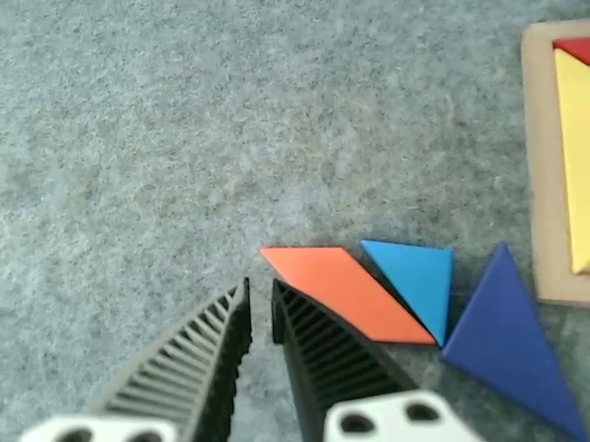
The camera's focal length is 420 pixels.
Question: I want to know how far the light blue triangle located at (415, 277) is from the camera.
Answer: Around 151 mm

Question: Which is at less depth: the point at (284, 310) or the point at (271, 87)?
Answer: The point at (284, 310)

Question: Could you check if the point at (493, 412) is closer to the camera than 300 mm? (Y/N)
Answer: Y

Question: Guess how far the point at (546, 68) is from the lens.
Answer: Around 164 mm

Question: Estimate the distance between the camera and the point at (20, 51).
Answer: Around 253 mm

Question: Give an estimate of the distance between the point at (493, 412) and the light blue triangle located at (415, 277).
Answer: Around 51 mm

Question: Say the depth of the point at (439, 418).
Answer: Around 74 mm

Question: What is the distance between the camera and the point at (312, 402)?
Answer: Around 85 mm

